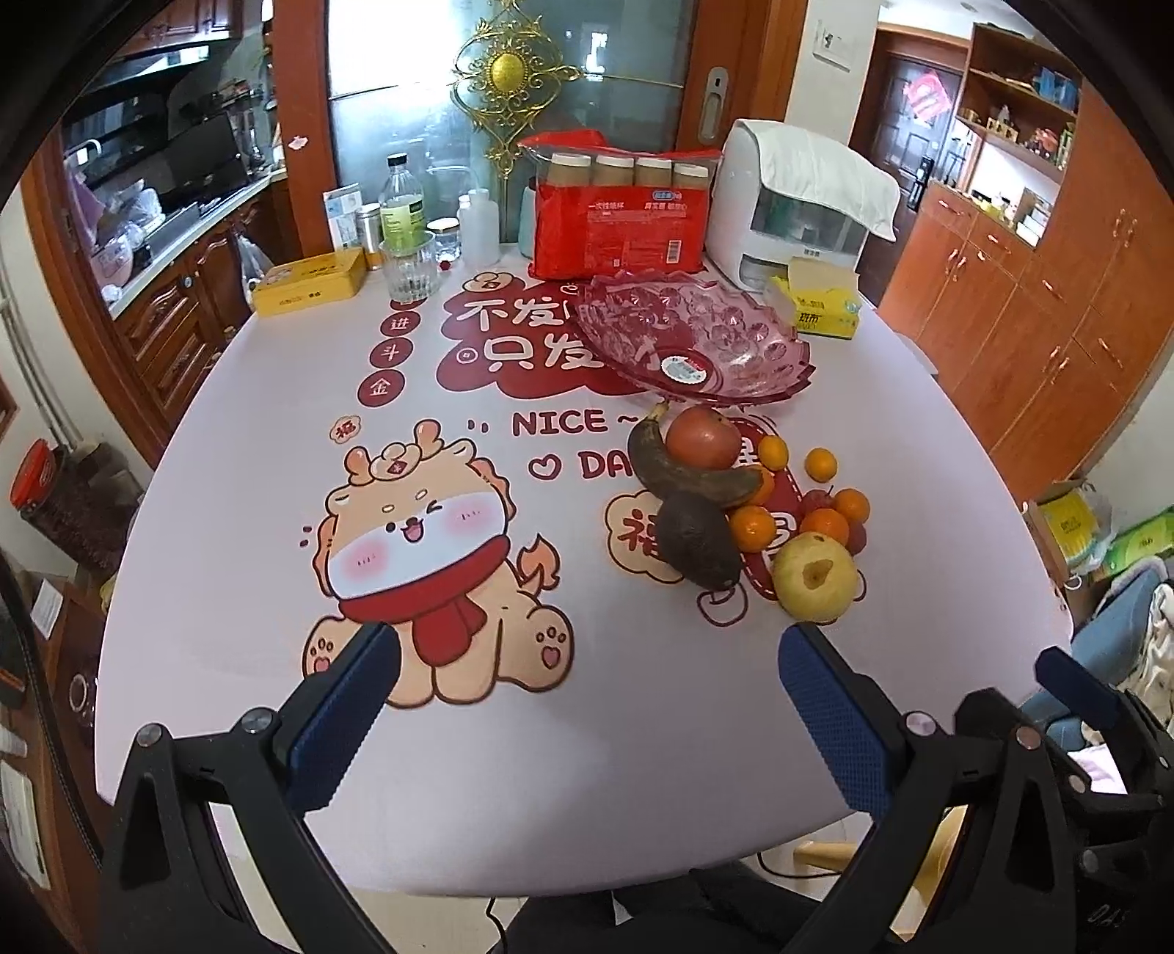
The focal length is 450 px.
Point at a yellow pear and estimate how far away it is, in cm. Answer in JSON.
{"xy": [816, 575], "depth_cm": 30.9}
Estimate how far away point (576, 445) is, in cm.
42.6
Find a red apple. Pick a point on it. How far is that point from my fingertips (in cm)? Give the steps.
Where the fingertips would meet: at (583, 615), depth: about 13.1 cm
Red apple: at (702, 437), depth: about 37.6 cm
Forward = object depth - fingertip depth = 37.6 - 13.1 = 24.5 cm
Right of the fingertips: about 10.2 cm
Down from the fingertips: about -8.6 cm
Distance = sqrt(forward^2 + right^2 + down^2) = sqrt(24.5^2 + 10.2^2 + (-8.6)^2) = 27.9 cm
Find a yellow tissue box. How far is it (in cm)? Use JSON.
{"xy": [821, 296], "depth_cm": 57.8}
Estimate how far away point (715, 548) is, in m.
0.323
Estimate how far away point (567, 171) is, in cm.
49.2
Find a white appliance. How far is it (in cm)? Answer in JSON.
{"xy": [791, 205], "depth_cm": 53.2}
